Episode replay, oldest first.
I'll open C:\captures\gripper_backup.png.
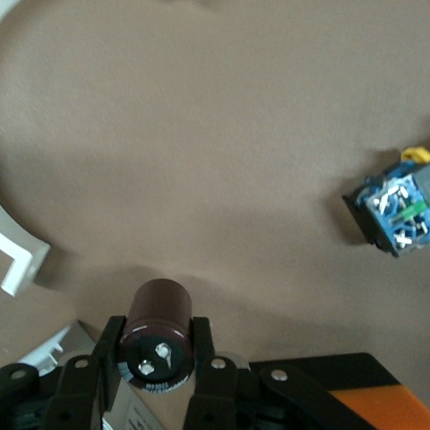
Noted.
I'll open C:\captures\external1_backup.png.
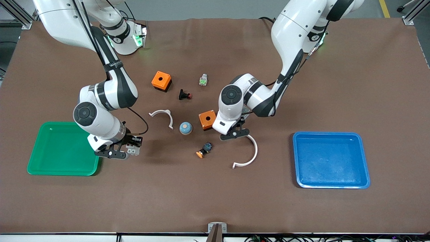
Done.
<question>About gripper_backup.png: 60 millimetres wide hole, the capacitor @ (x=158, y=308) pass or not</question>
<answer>yes</answer>
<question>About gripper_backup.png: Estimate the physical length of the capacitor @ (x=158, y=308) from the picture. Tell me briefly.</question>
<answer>49 millimetres, roughly.</answer>
